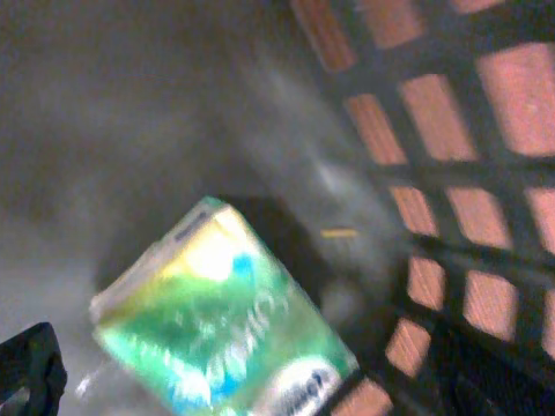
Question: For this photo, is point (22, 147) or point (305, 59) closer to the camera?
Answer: Point (22, 147)

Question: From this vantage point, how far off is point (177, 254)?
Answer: 9.5 centimetres

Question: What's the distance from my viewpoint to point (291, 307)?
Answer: 10.9 centimetres

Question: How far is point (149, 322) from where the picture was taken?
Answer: 9.5 centimetres

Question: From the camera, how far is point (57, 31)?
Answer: 10.1 centimetres

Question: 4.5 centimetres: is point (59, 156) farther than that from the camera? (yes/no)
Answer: Yes

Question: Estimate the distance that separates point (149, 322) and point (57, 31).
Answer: 8.5 centimetres

